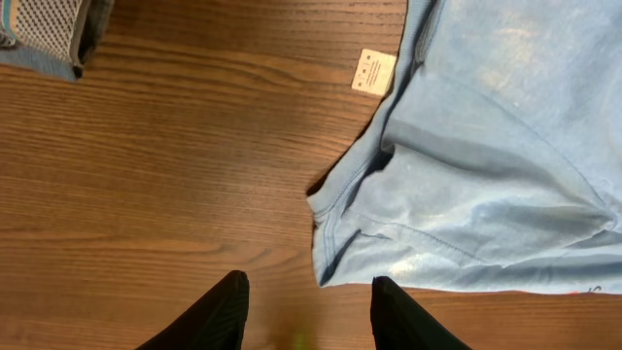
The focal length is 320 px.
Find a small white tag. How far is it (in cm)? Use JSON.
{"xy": [376, 62], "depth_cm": 20.2}
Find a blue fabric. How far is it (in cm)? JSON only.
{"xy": [484, 214], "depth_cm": 26.6}
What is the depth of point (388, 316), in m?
0.08
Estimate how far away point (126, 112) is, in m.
0.21
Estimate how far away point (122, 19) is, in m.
0.19
